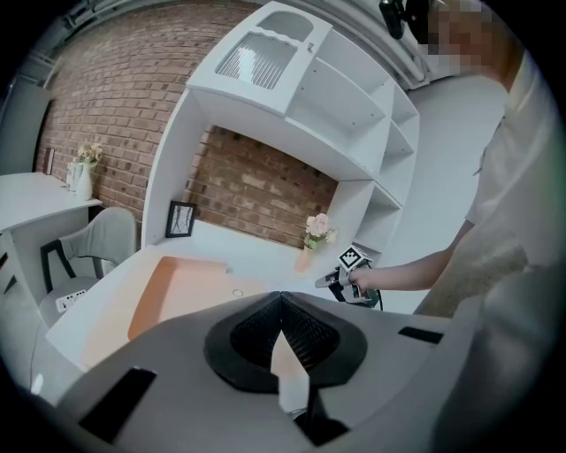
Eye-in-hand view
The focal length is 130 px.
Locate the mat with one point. column 181, row 287
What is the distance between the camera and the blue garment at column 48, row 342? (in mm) I can't spot any blue garment.
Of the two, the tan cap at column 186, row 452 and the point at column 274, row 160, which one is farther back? I'd need a view that shows the tan cap, and this one doesn't.
